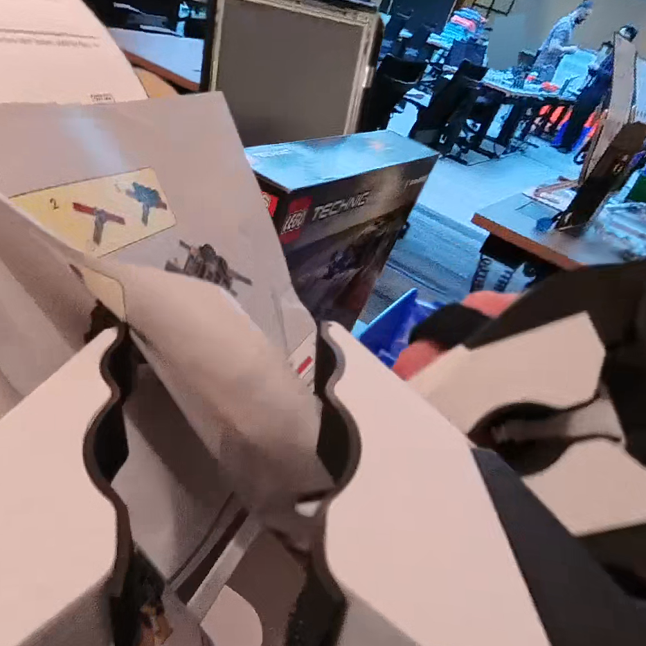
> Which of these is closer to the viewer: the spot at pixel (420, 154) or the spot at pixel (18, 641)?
The spot at pixel (18, 641).
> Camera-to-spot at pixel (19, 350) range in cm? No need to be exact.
Approx. 17 cm.
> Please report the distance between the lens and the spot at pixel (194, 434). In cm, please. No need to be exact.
Approx. 23 cm.
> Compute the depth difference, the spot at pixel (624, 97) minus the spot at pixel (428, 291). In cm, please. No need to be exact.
Approx. -109 cm.
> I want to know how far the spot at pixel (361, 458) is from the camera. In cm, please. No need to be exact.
Approx. 9 cm.
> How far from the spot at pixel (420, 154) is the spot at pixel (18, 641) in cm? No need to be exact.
Approx. 70 cm.
